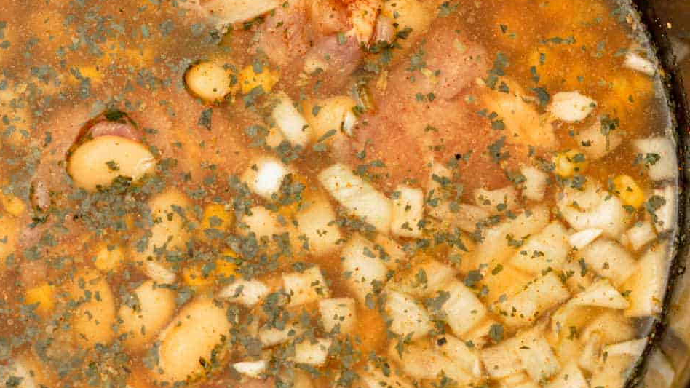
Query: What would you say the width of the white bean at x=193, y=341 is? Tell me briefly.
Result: Just about 0.016m.
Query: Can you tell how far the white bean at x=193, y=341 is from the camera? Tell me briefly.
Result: About 0.421m.
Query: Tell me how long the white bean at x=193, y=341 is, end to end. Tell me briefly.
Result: Roughly 0.025m.
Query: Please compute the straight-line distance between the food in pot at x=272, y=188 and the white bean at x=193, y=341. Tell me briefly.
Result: Around 0.048m.
